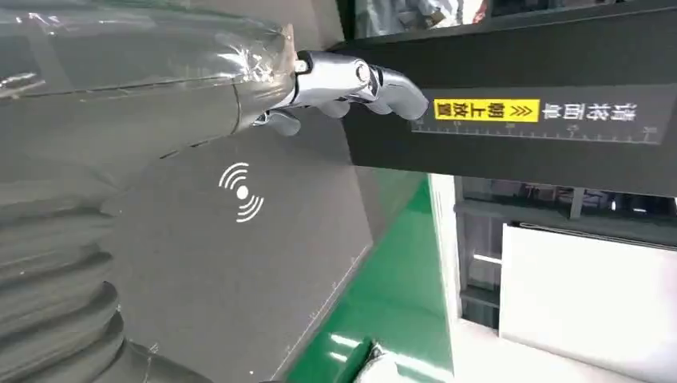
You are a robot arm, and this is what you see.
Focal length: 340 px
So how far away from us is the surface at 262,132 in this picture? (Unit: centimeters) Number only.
32.2
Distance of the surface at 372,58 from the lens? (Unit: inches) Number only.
13.8
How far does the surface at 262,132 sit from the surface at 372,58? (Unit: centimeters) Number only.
13.7
